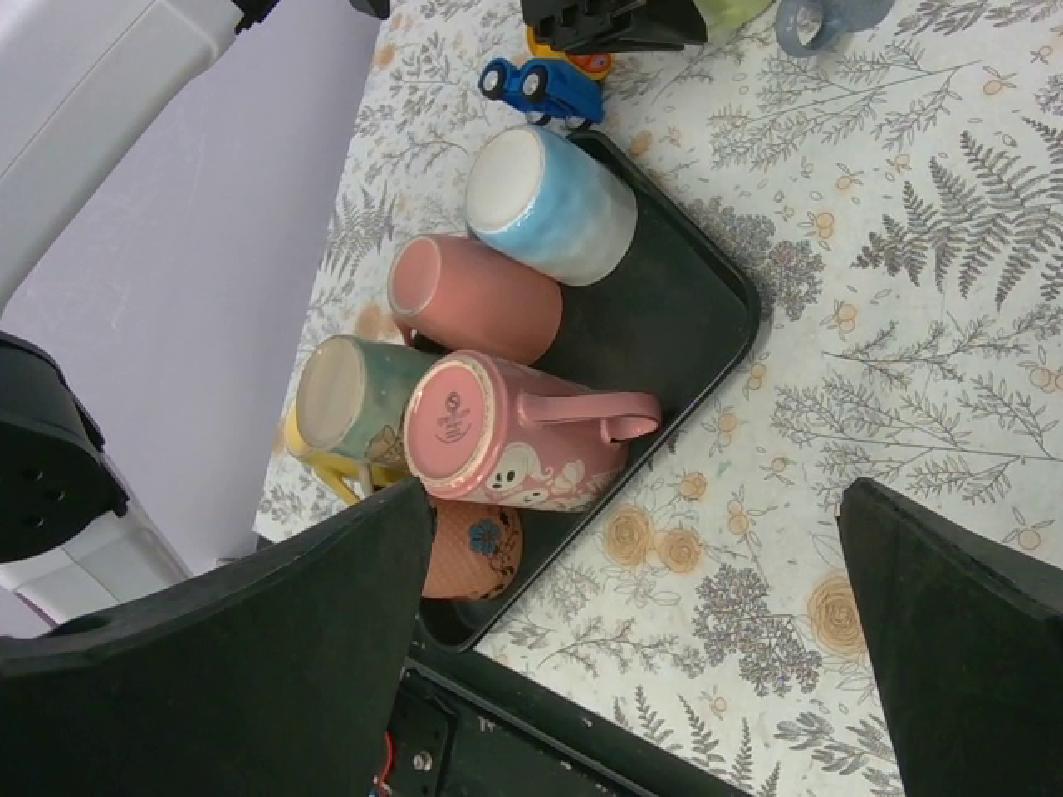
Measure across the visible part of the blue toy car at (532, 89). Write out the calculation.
Real span ≈ 9.6 cm
Opposite edges: (479, 87), (601, 92)
Apparent span = √((601 - 479)² + (92 - 87)²) = 122 px
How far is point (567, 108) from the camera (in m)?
0.533
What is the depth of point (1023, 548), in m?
0.333
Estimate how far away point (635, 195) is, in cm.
50.8
